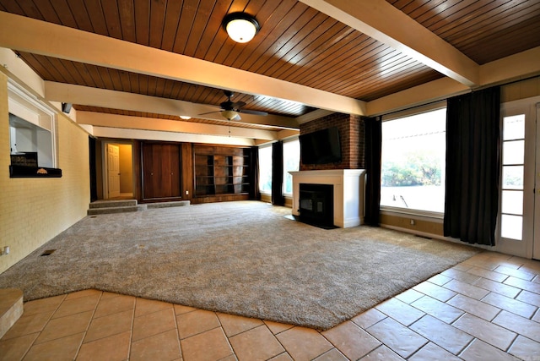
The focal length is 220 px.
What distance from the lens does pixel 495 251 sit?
3258mm

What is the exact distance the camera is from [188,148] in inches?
333

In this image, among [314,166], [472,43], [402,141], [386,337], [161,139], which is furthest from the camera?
[161,139]

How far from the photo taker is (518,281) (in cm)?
237

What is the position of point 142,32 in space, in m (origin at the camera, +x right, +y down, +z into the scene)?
(-1.39, -1.61, 2.39)

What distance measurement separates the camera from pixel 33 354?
4.67ft

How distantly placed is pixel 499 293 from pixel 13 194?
561 centimetres

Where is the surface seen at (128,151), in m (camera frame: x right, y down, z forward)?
(-6.31, -1.28, 9.79)

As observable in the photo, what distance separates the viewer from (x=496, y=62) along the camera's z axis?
3080mm

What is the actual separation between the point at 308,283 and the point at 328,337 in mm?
740

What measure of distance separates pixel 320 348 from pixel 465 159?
146 inches

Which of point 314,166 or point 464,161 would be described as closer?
point 464,161

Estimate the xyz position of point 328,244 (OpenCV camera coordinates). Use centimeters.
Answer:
(96, 105, 360)

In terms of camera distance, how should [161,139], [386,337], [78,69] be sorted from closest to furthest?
[386,337]
[78,69]
[161,139]

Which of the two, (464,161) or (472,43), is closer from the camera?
(472,43)

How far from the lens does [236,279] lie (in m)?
2.39

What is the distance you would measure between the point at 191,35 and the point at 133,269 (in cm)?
281

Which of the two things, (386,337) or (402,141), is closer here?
(386,337)

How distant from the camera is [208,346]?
1489mm

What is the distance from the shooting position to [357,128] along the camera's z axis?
496 centimetres

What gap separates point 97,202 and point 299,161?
6257mm

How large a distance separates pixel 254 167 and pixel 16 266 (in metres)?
7.45

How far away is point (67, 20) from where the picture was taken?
2195 millimetres
